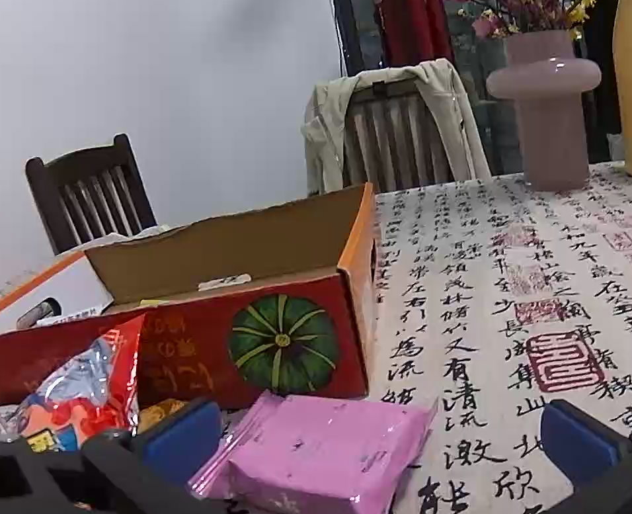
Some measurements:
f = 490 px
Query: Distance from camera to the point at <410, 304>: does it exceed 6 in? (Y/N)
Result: Y
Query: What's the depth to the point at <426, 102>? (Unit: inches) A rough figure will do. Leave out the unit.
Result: 53
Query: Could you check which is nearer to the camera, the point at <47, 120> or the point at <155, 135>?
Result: point at <47, 120>
